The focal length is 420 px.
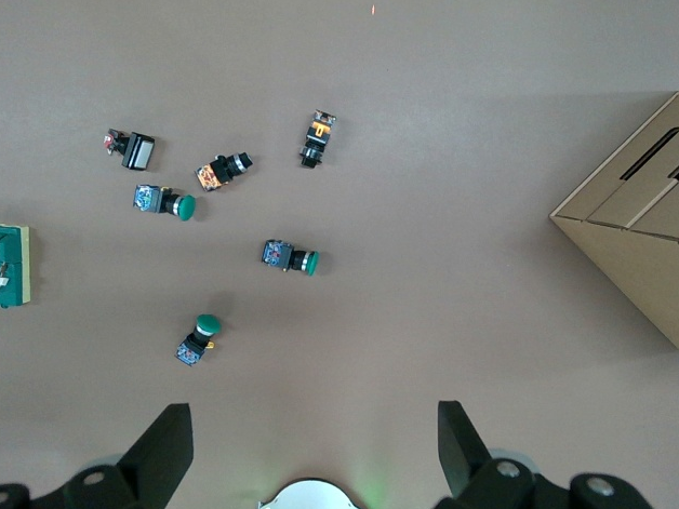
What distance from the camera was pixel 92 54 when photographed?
0.59 m

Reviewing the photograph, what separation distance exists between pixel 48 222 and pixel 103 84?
0.22 meters

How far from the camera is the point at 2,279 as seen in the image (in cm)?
60.5

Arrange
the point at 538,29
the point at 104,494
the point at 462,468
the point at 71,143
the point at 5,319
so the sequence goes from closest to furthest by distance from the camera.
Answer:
1. the point at 104,494
2. the point at 462,468
3. the point at 538,29
4. the point at 71,143
5. the point at 5,319

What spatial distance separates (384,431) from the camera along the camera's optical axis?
686mm

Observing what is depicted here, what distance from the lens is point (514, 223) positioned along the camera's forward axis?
24.33 inches

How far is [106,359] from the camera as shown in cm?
67.5

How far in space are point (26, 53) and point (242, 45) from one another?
306 millimetres

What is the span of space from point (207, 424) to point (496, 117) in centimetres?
65.9

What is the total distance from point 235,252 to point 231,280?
44mm

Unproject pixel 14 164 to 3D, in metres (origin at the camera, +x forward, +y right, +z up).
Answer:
(0.618, -0.481, 0.133)

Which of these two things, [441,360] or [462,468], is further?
[441,360]

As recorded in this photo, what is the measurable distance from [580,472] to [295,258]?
1.955 ft

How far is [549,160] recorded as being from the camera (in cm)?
59.9

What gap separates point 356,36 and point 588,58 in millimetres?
324

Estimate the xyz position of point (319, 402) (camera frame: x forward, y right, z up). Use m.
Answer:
(0.679, -0.032, -0.241)

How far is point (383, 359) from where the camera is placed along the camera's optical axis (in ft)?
2.17

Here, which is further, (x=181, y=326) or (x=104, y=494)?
(x=181, y=326)

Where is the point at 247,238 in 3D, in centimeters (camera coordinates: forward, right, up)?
(63.2, -13.9, 2.4)

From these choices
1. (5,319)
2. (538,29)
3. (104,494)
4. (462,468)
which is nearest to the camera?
(104,494)

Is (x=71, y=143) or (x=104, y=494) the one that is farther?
(x=71, y=143)

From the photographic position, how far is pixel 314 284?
64.3 centimetres

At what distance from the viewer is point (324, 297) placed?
646 mm
